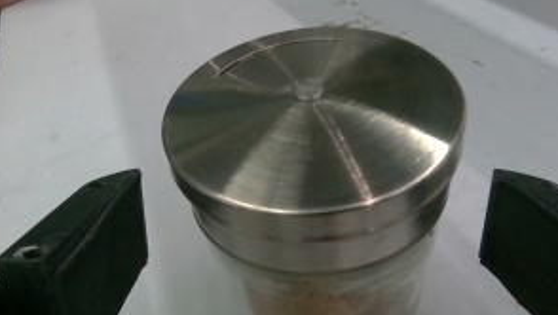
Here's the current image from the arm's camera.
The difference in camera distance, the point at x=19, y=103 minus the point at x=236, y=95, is 20.7 cm.
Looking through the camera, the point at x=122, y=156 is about 22.2 cm away.
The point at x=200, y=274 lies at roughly 16.3 cm from the camera.
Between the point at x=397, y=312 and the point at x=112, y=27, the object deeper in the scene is the point at x=112, y=27.
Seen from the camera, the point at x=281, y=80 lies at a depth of 7.3 cm.
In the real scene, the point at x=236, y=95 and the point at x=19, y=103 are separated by 26.9 cm, point to point.
